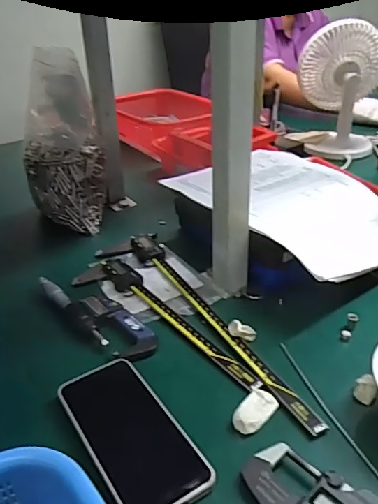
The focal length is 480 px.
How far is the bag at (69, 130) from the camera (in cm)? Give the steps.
Edge pixels: (65, 47), (64, 226)
Real span ≈ 26.5 cm
Span in the image = √((65 − 64)² + (226 − 47)²) = 179 px
Distance = focal length × real span ÷ span in the image = 480 × 26.5 ÷ 179 = 71.1 cm
